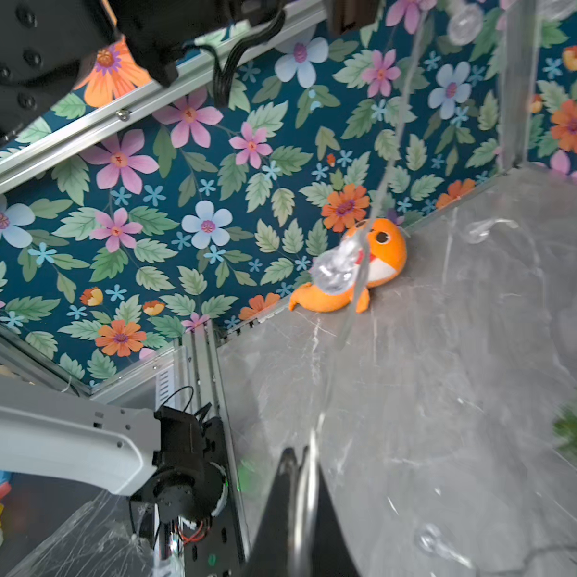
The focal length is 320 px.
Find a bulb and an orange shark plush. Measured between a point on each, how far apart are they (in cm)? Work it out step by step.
Bulb: at (334, 267), depth ≈ 55.1 cm
Orange shark plush: at (386, 237), depth ≈ 52.2 cm
Offset across the image ≈ 9.0 cm
Depth offset = 55.1 − 52.2 = 2.9 cm
Total distance = √(offset across the image² + depth offset²) = √(9.0² + 2.9²) = 9.5 cm
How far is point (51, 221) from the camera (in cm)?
50.0
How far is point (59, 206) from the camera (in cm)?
49.3
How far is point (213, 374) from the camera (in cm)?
58.8
